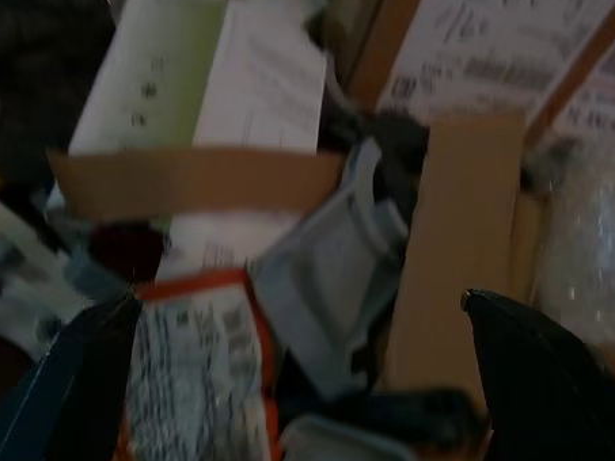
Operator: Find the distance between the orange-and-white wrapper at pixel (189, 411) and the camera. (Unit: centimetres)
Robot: 17.8 cm
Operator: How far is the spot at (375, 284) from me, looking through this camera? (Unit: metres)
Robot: 0.232 m
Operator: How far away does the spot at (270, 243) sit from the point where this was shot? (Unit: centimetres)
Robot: 22.9 cm
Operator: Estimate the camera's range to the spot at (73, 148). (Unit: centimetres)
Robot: 22.4 cm
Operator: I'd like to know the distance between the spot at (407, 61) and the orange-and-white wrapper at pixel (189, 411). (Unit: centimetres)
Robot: 20.8 cm
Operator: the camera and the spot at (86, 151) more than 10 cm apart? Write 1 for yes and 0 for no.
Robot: 1
